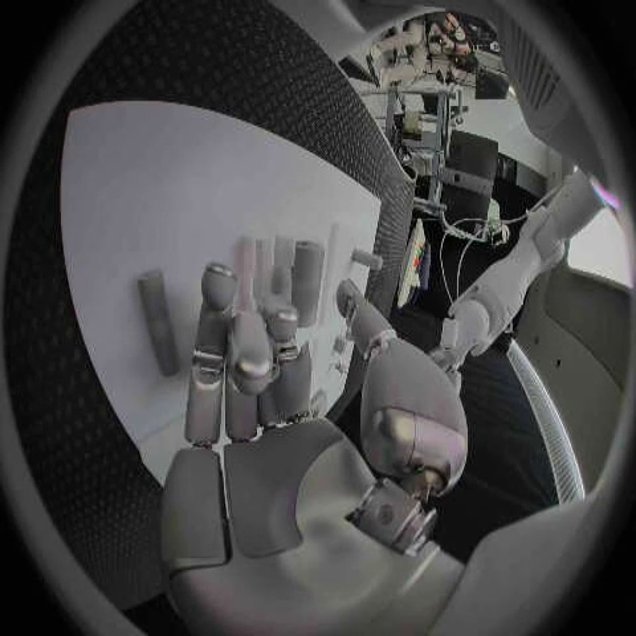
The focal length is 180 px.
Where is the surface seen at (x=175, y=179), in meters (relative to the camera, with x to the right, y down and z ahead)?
(-0.075, -0.060, 0.068)

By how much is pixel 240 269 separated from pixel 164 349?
0.220 ft

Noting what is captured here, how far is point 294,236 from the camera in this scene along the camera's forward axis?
15.3 centimetres

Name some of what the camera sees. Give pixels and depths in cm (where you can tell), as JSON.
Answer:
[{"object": "board", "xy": [131, 186]}, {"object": "grey bar", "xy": [158, 325], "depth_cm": 7.4}]

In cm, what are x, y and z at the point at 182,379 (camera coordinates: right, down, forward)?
(-9.5, 3.6, 10.6)

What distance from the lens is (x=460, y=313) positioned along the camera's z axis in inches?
11.35

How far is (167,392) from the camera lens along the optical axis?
98 mm

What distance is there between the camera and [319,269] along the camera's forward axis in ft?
0.477

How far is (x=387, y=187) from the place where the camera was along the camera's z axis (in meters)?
0.302

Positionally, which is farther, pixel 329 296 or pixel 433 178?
pixel 433 178

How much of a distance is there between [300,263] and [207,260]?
6.9 centimetres

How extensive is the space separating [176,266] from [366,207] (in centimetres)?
25.2

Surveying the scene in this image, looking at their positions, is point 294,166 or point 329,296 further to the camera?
point 329,296

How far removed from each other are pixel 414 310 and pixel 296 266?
2.413 metres

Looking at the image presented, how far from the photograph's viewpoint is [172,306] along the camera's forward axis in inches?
3.53

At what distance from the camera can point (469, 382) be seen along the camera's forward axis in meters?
1.343

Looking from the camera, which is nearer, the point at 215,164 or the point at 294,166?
the point at 215,164

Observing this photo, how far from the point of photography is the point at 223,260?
109 millimetres
